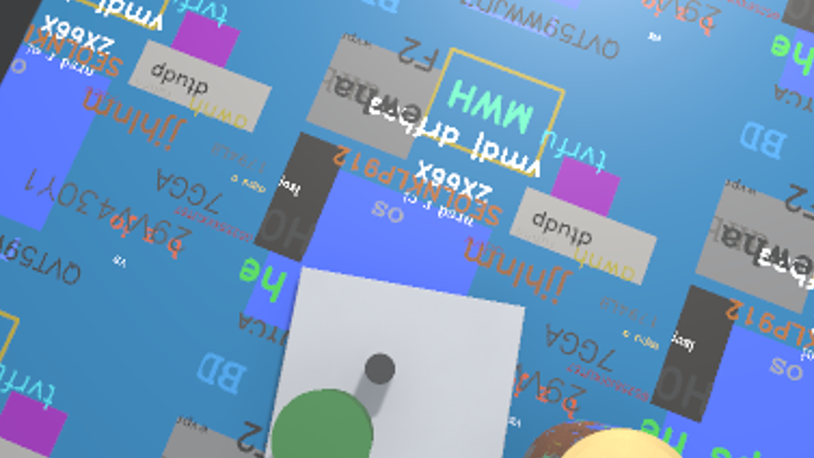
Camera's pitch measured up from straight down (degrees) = 9 degrees
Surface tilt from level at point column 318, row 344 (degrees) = 0 degrees
